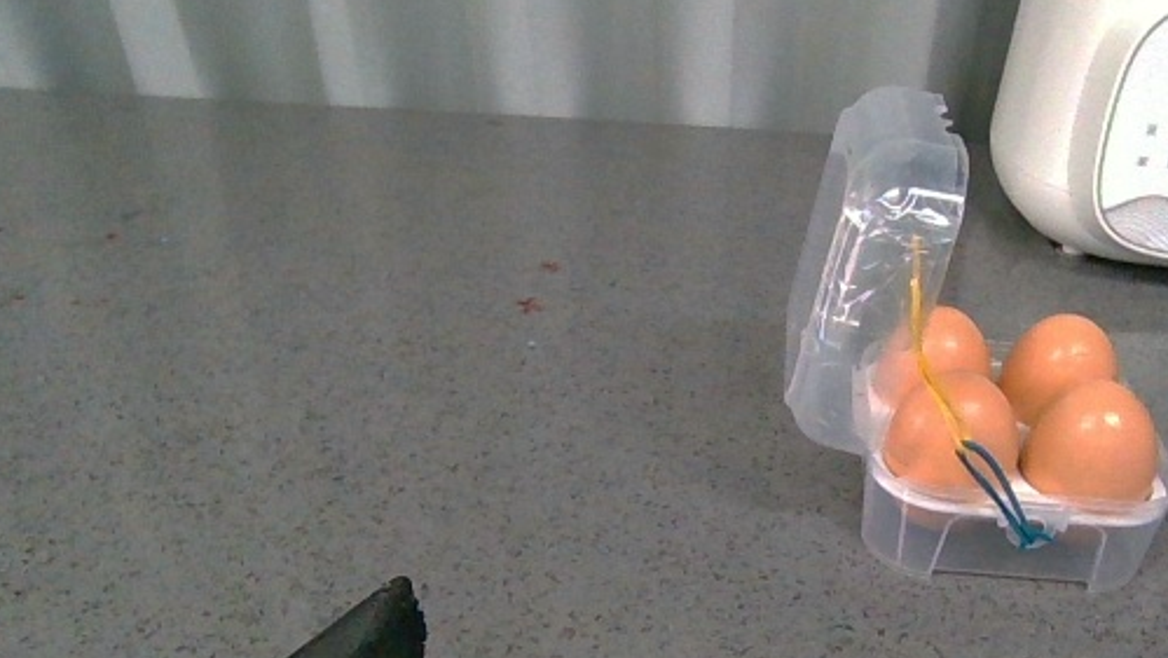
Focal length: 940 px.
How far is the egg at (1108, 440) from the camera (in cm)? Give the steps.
Real size ≈ 4.0 cm
Endpoints: (1026, 440), (1157, 440)
Size in the image = 1157 − 1026 = 131 px
Depth = focal length × real size / size in the image = 940 × 4.0 / 131 = 28.7 cm
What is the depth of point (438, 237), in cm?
53.8
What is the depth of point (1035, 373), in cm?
33.3
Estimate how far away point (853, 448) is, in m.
0.304
